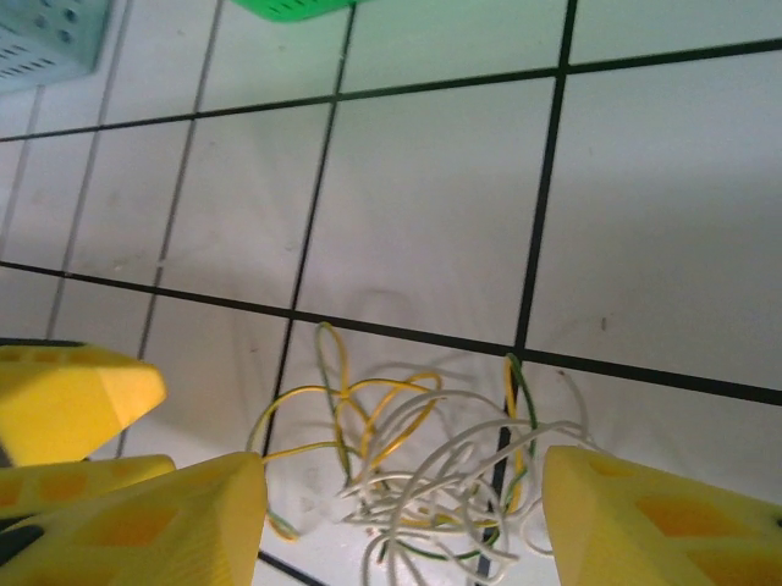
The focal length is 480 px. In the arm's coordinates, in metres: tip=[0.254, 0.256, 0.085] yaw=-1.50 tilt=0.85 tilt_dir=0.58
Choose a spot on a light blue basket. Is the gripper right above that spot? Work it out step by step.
Light blue basket: pixel (50, 37)
Spot straight below the gripper: (505, 454)
Gap right in the picture ≈ -0.264 m
Gap up in the picture ≈ 0.252 m
Picture right, in the arm's axes = (cos(yaw), sin(yaw)) = (cos(-1.50), sin(-1.50)) = (0.071, -0.997)
Picture up, in the arm's axes = (-sin(yaw), cos(yaw)) = (0.997, 0.071)
Move = gap right · picture right + gap up · picture up = -0.264 · (0.071, -0.997) + 0.252 · (0.997, 0.071) = (0.233, 0.281) m
Target = tip + move = (0.254, 0.256) + (0.233, 0.281) = (0.487, 0.537) m
Distance to move = √(0.233² + 0.281²) = 0.365 m
Lined up (within 0.02 m)? 0.365 ≥ 0.02, so no
